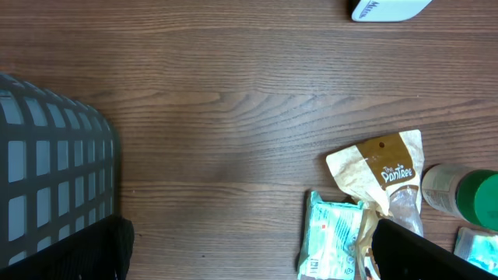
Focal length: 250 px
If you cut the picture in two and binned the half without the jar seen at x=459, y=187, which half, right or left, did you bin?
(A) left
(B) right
A

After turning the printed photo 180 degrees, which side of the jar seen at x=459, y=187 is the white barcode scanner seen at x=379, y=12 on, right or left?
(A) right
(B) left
A

